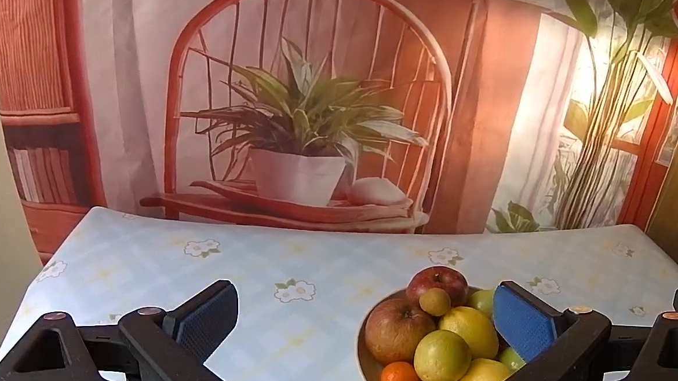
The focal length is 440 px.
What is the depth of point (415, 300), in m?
0.398
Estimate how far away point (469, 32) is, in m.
0.555
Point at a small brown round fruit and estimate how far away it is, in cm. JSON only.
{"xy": [434, 303], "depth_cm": 37.3}
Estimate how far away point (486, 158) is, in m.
0.664
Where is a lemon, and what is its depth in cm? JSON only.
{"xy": [483, 376], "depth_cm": 31.2}
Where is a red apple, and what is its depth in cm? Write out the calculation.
Position in the image: (396, 326)
Edge pixels: (375, 359), (413, 304)
Span in the image = sqrt((413 - 375)^2 + (359 - 304)^2) = 67 px
Physical span ≈ 5.9 cm
Depth = focal length * physical span / span in the image = 440 * 5.9 / 67 = 38.7 cm
